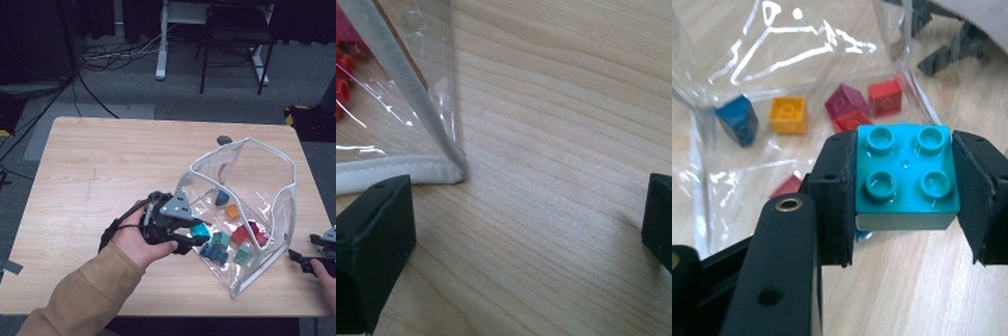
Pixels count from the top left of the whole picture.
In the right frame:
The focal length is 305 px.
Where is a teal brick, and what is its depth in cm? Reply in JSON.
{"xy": [907, 179], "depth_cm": 11.1}
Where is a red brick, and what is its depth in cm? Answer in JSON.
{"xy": [885, 97], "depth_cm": 30.8}
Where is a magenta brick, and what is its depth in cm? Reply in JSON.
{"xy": [845, 105], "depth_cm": 30.9}
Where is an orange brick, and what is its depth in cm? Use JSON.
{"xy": [787, 114], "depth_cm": 30.1}
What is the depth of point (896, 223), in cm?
11.1
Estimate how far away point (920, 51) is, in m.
0.357
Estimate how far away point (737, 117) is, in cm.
27.9
